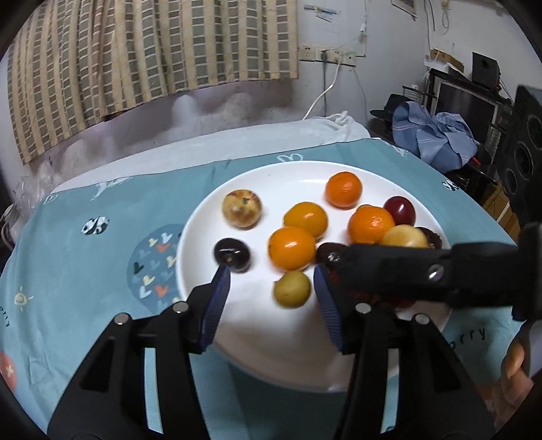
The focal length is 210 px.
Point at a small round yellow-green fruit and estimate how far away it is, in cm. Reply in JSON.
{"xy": [292, 289], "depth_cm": 14.0}
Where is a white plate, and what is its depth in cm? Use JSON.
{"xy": [285, 347], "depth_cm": 12.3}
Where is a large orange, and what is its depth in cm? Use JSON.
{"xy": [343, 188], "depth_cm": 21.8}
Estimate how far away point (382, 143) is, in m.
0.344
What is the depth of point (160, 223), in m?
0.229
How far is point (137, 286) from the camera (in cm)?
16.1
